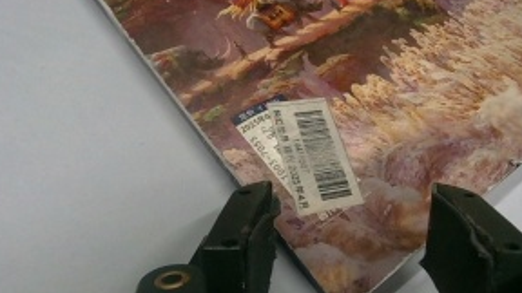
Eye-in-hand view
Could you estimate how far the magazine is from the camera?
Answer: Around 140mm.
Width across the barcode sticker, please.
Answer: I'd say 19mm.
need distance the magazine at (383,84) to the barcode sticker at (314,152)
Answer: Around 41mm.
